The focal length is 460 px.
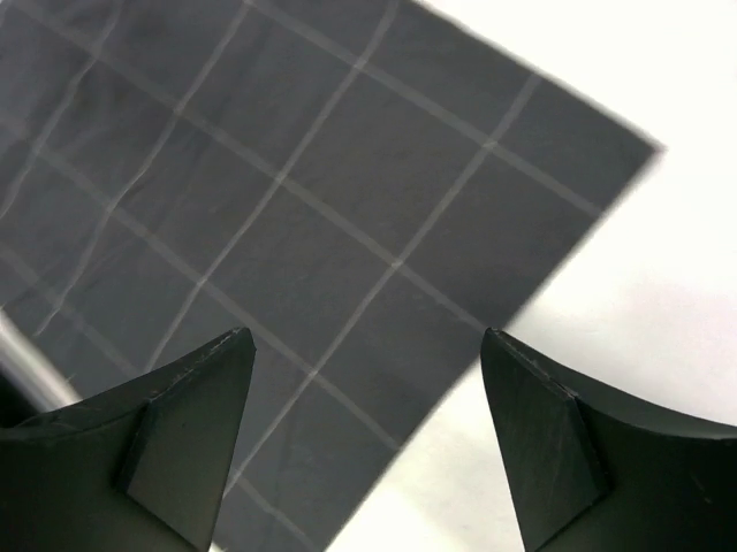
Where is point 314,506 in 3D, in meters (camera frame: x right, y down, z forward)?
(-0.031, 0.147, 0.284)

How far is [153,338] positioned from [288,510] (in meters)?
0.147

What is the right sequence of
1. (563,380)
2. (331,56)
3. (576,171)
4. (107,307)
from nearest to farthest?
1. (563,380)
2. (576,171)
3. (331,56)
4. (107,307)

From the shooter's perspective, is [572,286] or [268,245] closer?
[572,286]

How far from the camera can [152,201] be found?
32.0 cm

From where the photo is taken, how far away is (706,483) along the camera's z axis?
0.163 feet

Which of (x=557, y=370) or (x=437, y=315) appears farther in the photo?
(x=437, y=315)

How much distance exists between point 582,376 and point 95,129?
36.7 cm

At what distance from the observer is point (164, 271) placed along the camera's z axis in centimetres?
31.5

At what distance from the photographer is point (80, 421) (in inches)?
2.85

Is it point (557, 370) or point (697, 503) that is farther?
point (557, 370)

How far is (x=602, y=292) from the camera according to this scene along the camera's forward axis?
0.809ft

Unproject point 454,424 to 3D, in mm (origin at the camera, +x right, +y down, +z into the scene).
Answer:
(53, 89, 266)

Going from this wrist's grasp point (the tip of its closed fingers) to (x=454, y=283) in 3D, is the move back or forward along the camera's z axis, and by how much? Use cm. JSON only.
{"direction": "forward", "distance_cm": 11.7}

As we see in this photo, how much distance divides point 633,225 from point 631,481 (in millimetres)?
218

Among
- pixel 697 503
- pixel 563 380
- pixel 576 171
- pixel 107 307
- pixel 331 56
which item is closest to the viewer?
pixel 697 503

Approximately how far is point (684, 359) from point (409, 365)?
0.479 ft

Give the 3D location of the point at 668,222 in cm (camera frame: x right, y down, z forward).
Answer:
(16.2, -2.8, 23.9)

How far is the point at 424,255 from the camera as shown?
0.271 metres

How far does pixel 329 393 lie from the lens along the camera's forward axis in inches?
11.14

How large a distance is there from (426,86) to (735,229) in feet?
0.599

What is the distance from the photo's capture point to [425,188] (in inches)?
10.69

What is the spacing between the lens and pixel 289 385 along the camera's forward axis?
11.41 inches

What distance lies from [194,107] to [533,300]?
25.7 cm

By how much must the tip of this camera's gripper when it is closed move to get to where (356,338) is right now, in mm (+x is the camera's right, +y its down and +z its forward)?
(-5, 19, 131)

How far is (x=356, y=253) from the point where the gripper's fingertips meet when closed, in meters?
0.137

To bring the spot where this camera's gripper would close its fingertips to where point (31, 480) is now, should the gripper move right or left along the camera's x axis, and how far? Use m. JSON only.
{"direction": "left", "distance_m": 0.040}
